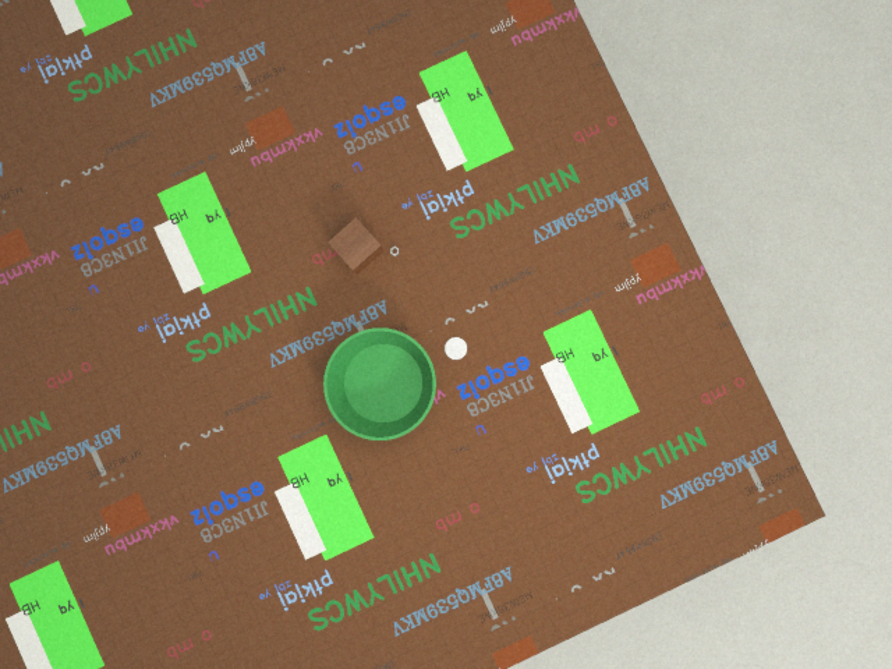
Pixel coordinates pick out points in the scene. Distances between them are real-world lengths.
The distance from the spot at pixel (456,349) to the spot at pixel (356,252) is 159 millimetres.
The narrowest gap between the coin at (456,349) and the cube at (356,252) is 127 millimetres.
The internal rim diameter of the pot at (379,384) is 115 millimetres.
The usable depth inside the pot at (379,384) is 47 millimetres.
